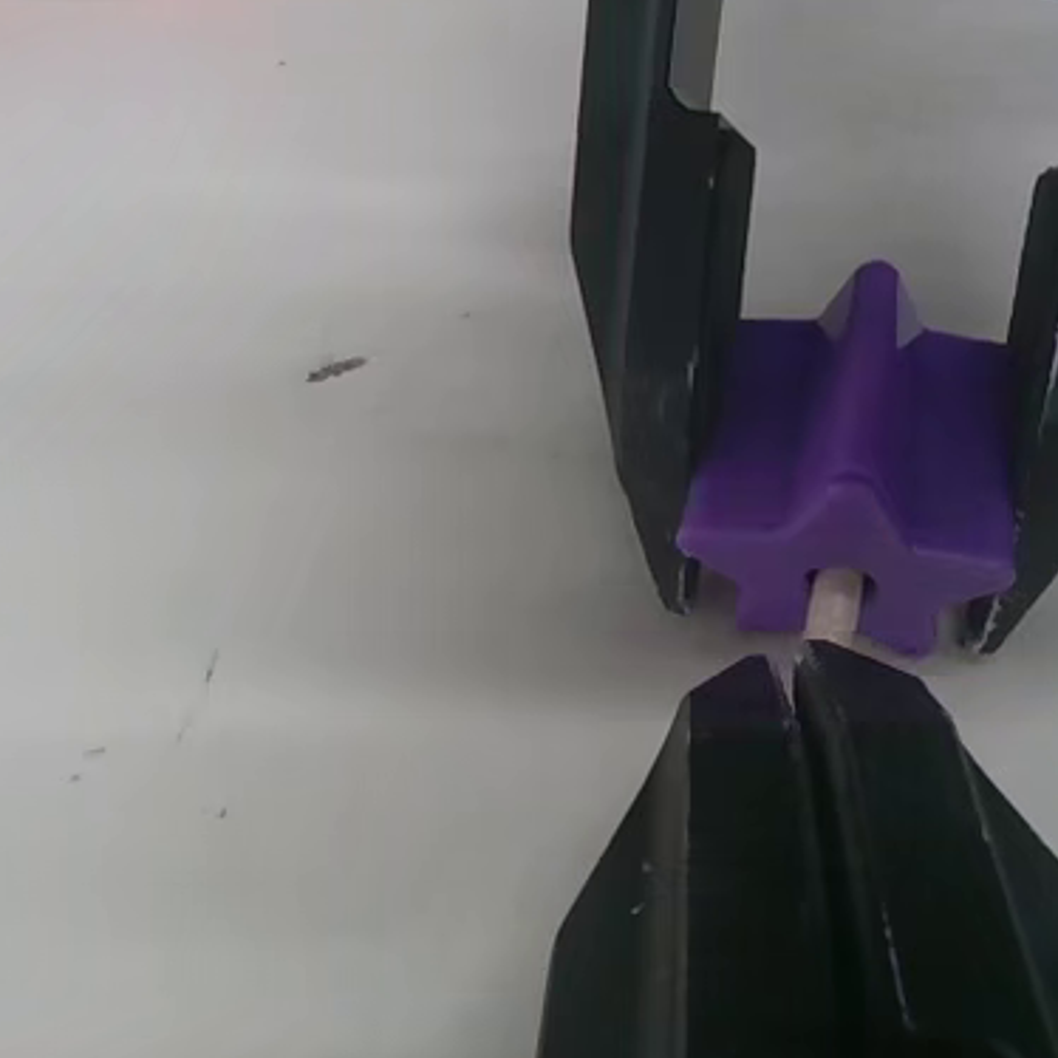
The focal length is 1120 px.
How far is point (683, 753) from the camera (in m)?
0.075
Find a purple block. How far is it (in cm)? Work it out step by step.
Location: (858, 487)
Edge pixels: (715, 430), (1012, 476)
Span in pixels = √((1012 − 715)² + (476 − 430)²) = 301 px
Real span ≈ 3.1 cm
Depth = focal length × real span / span in pixels = 1120 × 3.1 / 301 = 11.5 cm
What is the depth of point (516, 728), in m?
0.122
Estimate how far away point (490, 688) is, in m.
0.125
